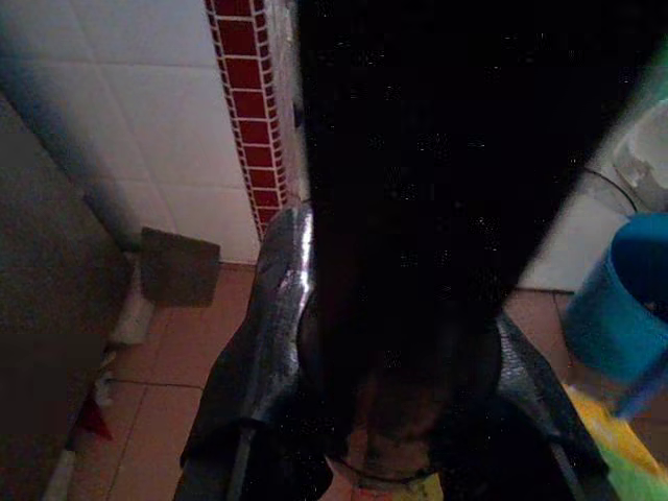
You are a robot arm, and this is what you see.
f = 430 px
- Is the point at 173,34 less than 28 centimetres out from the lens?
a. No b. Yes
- a
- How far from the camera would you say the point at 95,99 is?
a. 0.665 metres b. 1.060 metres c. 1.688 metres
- a
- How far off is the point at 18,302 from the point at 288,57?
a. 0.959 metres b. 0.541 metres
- b
